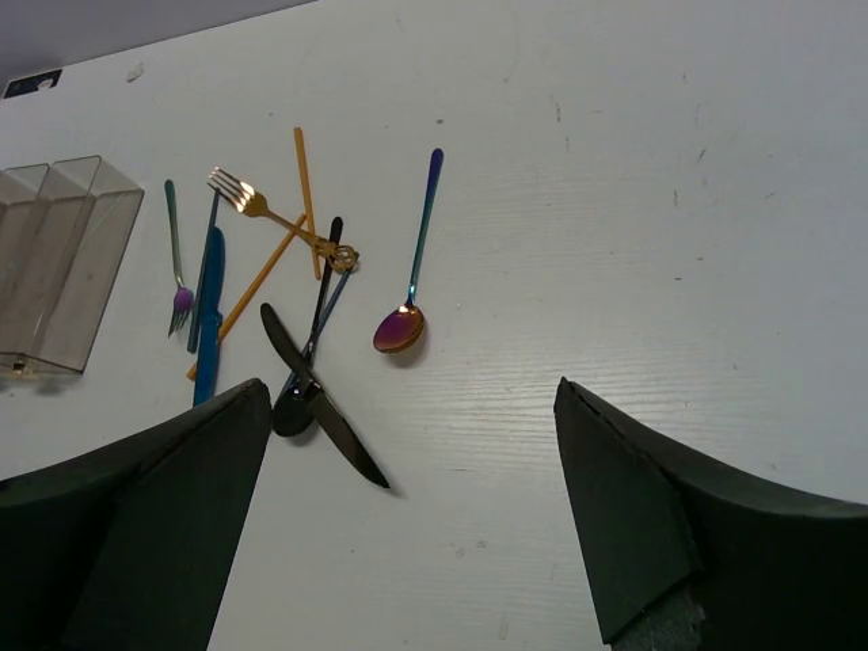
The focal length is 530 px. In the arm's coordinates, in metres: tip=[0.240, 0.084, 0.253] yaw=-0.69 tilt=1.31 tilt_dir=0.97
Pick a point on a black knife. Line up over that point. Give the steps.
Black knife: at (326, 415)
Spot straight below the gripper: (537, 491)
Offset right in the image ≈ -0.158 m
Offset up in the image ≈ 0.061 m
Image right, in the arm's axes = (cos(yaw), sin(yaw)) = (cos(-0.69), sin(-0.69)) = (0.771, -0.637)
Image up, in the arm's axes = (-sin(yaw), cos(yaw)) = (0.637, 0.771)
Move = offset right × image right + offset up × image up = -0.158 × (0.771, -0.637) + 0.061 × (0.637, 0.771) = (-0.083, 0.148) m
New position = tip + move = (0.240, 0.084) + (-0.083, 0.148) = (0.157, 0.232) m
Distance to move = √((-0.083)² + 0.148²) = 0.170 m
Lined up to begin with (within 0.02 m)? 0.170 ≥ 0.02, so no
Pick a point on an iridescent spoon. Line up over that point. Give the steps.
Iridescent spoon: at (402, 327)
Spot straight below the gripper: (537, 491)
Offset right in the image ≈ -0.093 m
Offset up in the image ≈ 0.124 m
Image right, in the arm's axes = (cos(yaw), sin(yaw)) = (cos(-0.69), sin(-0.69)) = (0.771, -0.637)
Image up, in the arm's axes = (-sin(yaw), cos(yaw)) = (0.637, 0.771)
Move = offset right × image right + offset up × image up = -0.093 × (0.771, -0.637) + 0.124 × (0.637, 0.771) = (0.007, 0.155) m
New position = tip + move = (0.240, 0.084) + (0.007, 0.155) = (0.247, 0.239) m
Distance to move = √(0.007² + 0.155²) = 0.155 m
Lined up to begin with (within 0.02 m)? 0.155 ≥ 0.02, so no
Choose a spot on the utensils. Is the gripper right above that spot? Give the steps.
Utensils: at (347, 440)
Spot straight below the gripper: (537, 491)
Offset right in the image ≈ -0.140 m
Offset up in the image ≈ 0.041 m
Image right, in the arm's axes = (cos(yaw), sin(yaw)) = (cos(-0.69), sin(-0.69)) = (0.771, -0.637)
Image up, in the arm's axes = (-sin(yaw), cos(yaw)) = (0.637, 0.771)
Move = offset right × image right + offset up × image up = -0.140 × (0.771, -0.637) + 0.041 × (0.637, 0.771) = (-0.082, 0.121) m
New position = tip + move = (0.240, 0.084) + (-0.082, 0.121) = (0.158, 0.205) m
Distance to move = √((-0.082)² + 0.121²) = 0.146 m
Lined up (within 0.02 m)? 0.146 ≥ 0.02, so no
